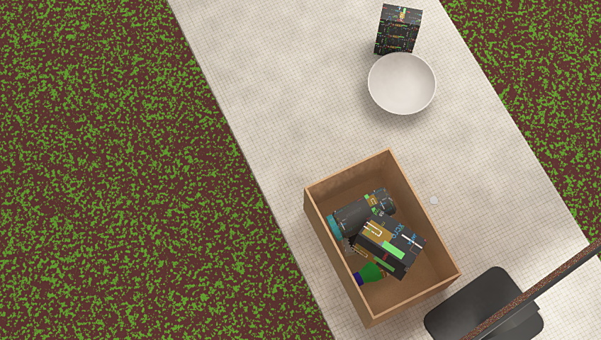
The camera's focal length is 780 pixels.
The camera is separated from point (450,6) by ten feet.
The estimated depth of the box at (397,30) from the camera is six feet.
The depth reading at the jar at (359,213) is five feet.
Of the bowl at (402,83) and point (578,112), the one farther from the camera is point (578,112).
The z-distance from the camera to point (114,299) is nine feet.
